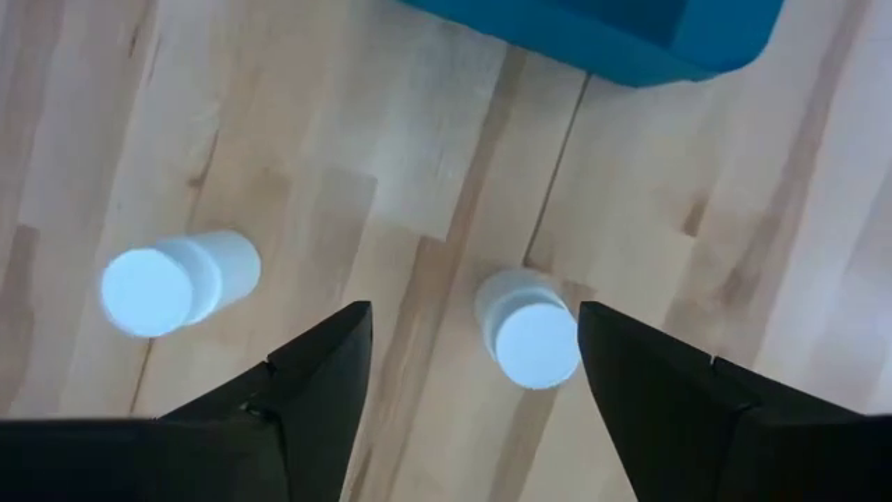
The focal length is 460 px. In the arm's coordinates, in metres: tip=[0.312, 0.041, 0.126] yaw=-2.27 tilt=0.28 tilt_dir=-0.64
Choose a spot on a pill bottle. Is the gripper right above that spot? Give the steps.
Pill bottle: at (528, 331)
Spot straight below the gripper: (468, 263)
Gap right in the image ≈ 0.022 m
Gap up in the image ≈ -0.020 m
Image right, in the arm's axes = (cos(yaw), sin(yaw)) = (cos(-2.27), sin(-2.27)) = (-0.644, -0.765)
Image up, in the arm's axes = (-sin(yaw), cos(yaw)) = (0.765, -0.644)
Move = gap right × image right + gap up × image up = 0.022 × (-0.644, -0.765) + (-0.020) × (0.765, -0.644) = (-0.029, -0.004) m
Target = tip + move = (0.312, 0.041) + (-0.029, -0.004) = (0.283, 0.037) m
Length of the move = √((-0.029)² + (-0.004)²) = 0.029 m
Lined up (within 0.02 m)? 0.029 ≥ 0.02, so no
